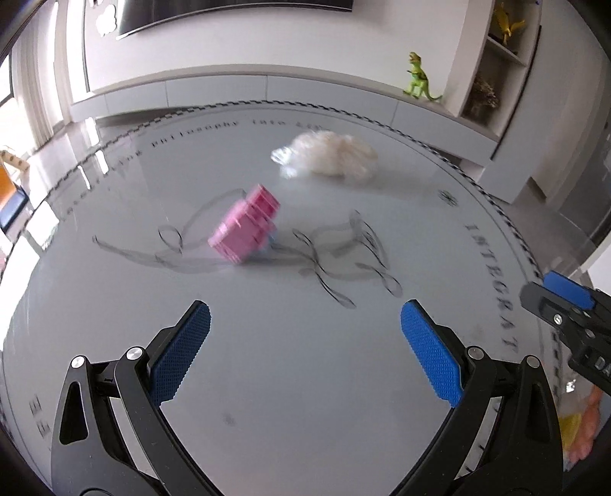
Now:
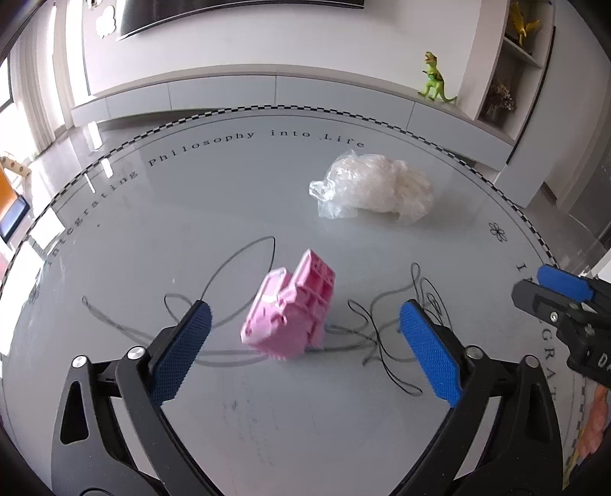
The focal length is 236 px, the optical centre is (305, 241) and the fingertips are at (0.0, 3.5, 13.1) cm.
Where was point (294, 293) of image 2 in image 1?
[246, 207]
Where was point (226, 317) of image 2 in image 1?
[202, 239]
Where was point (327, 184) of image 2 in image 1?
[284, 151]
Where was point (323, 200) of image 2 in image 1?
[282, 164]
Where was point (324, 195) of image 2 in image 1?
[282, 160]
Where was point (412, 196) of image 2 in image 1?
[354, 160]
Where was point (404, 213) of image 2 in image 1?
[348, 173]
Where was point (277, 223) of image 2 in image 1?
[247, 181]
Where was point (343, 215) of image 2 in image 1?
[297, 175]
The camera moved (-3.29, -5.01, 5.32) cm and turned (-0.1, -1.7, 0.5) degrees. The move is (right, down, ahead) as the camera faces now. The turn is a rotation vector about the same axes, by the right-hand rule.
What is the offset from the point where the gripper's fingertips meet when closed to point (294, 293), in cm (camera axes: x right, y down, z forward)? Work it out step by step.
Match in image 1: (246, 207)
Lens distortion: small
Without the rotation = (246, 207) rotated by (0.1, 1.7, -0.5) degrees = (253, 207)
Parallax in y = 207 − 293 = -86 px
Pixels from centre = 207 − 241 = -34 px
Depth = (focal length × move down − pixels from centre × move ahead) / parallax = (236 × (-5.01) − (-34) × 5.32) / (-86) = (-1182.36 − (-180.88)) / (-86) = -1001.48 / (-86) = 11.6 cm
Right of the camera = (x − centre x) × depth / focal length = (294 − 305) × 11.6 / 236 = -0.5 cm
Down from the camera = (y − centre y) × depth / focal length = (293 − 241) × 11.6 / 236 = 2.6 cm
Offset = (right, down, depth) − fingertips = (-0.5, 2.6, 11.6) − (0.0, 3.5, 13.1) = (-0.5, -0.9, -1.5) cm
Between the fingers? maybe
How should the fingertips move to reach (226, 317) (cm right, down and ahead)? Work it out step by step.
Match in image 1: (202, 239)
Lens distortion: too large to triangulate
Depth ≈ 13.9 cm
Right of the camera ≈ -5.0 cm
Down from the camera ≈ 4.8 cm
Offset = (right, down, depth) − fingertips = (-5.0, 4.8, 13.9) − (0.0, 3.5, 13.1) = (-5.0, 1.3, 0.8) cm
Between the fingers? maybe
